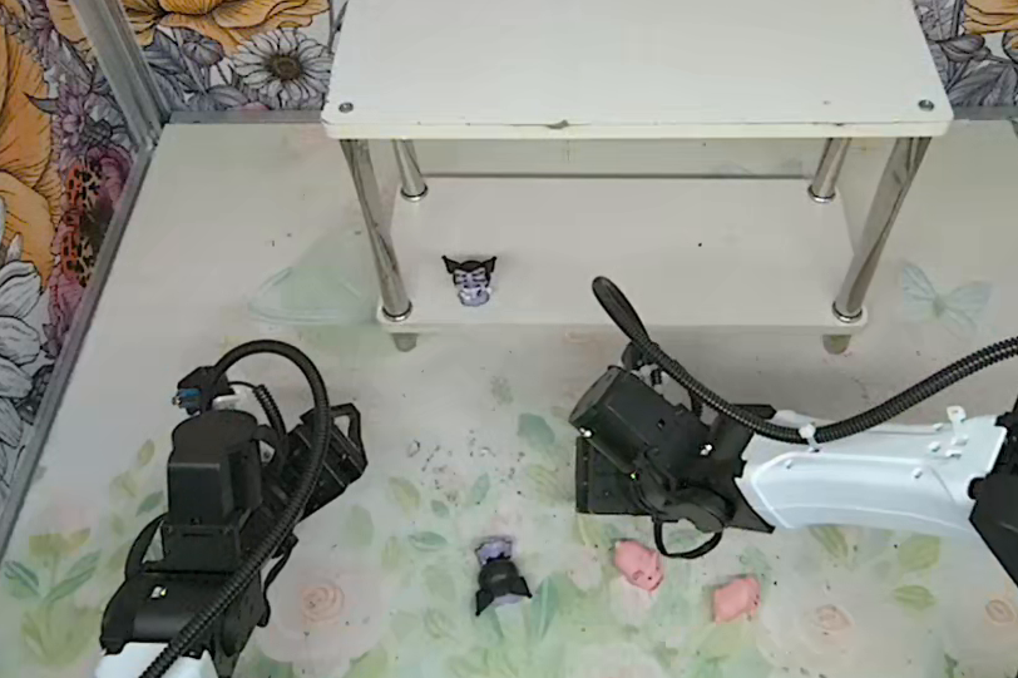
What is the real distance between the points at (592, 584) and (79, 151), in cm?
74.5
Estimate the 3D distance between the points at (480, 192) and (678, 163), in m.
0.263
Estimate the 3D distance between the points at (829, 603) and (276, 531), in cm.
51.1
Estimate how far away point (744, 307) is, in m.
0.975
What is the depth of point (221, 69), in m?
1.209
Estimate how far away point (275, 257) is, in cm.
108.8
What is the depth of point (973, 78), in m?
1.251
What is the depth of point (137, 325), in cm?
102.4
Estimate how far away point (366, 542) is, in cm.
88.1
